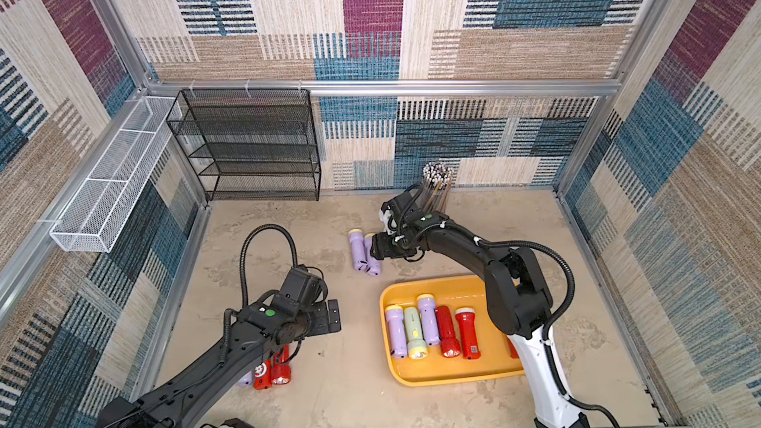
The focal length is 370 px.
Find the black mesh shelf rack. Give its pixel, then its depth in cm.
(241, 141), 111.0 cm
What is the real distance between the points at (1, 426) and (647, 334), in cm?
127.9
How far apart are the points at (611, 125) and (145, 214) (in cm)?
125.1
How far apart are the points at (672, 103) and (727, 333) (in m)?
0.476
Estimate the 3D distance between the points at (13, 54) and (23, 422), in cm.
59.8
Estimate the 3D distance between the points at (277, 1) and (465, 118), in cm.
56.6
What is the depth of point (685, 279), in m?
0.787
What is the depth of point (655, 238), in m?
0.867
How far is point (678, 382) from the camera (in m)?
0.815
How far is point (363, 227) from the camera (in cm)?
113.5
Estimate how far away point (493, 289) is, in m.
0.612
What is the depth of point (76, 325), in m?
0.729
